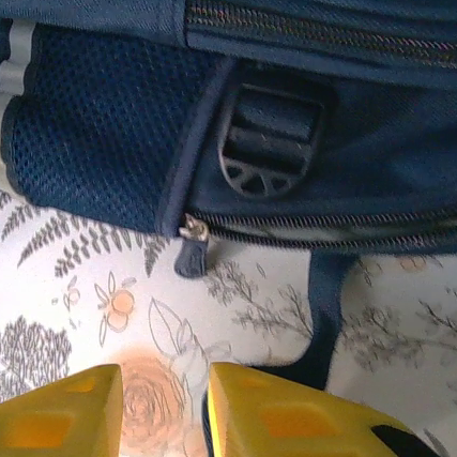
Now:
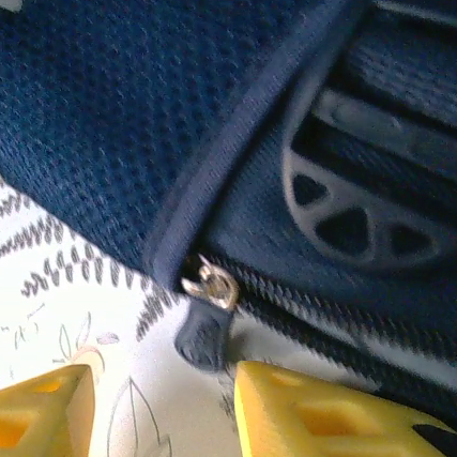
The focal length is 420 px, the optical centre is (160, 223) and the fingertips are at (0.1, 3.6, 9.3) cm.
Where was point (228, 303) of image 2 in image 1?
[205, 236]
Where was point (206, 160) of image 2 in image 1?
[179, 166]
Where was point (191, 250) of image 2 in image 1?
[182, 212]
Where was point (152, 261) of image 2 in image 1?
[161, 224]
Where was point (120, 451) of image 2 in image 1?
[161, 336]
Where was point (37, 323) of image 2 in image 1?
[77, 288]
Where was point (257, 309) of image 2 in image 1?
[220, 233]
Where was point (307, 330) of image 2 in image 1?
[249, 233]
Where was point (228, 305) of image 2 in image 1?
[204, 236]
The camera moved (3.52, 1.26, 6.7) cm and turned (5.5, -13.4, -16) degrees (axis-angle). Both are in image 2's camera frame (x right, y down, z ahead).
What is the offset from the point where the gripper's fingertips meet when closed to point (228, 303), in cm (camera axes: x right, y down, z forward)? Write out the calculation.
In image 1: (205, 236)
Lens distortion: small
Without the rotation = (205, 236) rotated by (-5.5, 13.4, 16) degrees = (297, 305)
Parallax in x = 297 - 228 = 69 px
Pixels from centre = 297 - 160 = 137 px
Depth = (focal length * move right - pixels from centre * move ahead) / parallax = (420 * 3.52 - 137 * 6.7) / 69 = (1478.4 - 917.9) / 69 = 560.5 / 69 = 8.1 cm
Right of the camera = (x - centre x) * depth / focal length = (228 - 160) * 8.1 / 420 = 1.3 cm
Down from the camera = (y - centre y) * depth / focal length = (303 - 223) * 8.1 / 420 = 1.5 cm
From the fingertips = (right, down, depth) - fingertips = (1.3, 1.5, 8.1) - (0.1, 3.6, 9.3) = (1.2, -2.1, -1.2) cm
Between the fingers? no
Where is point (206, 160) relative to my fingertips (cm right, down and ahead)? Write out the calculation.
In image 1: (179, 166)
Lens distortion: small
Without the rotation = (179, 166) rotated by (-5.5, 13.4, 16) degrees = (289, 226)
Parallax in x = 289 - 206 = 83 px
Pixels from centre = 289 - 160 = 129 px
Depth = (focal length * move right - pixels from centre * move ahead) / parallax = (420 * 3.52 - 129 * 6.7) / 83 = (1478.4 - 864.3) / 83 = 614.1 / 83 = 7.4 cm
Right of the camera = (x - centre x) * depth / focal length = (206 - 160) * 7.4 / 420 = 0.8 cm
Down from the camera = (y - centre y) * depth / focal length = (160 - 223) * 7.4 / 420 = -1.1 cm
From the fingertips = (right, down, depth) - fingertips = (0.8, -1.1, 7.4) - (0.1, 3.6, 9.3) = (0.7, -4.7, -1.9) cm
Between the fingers? no
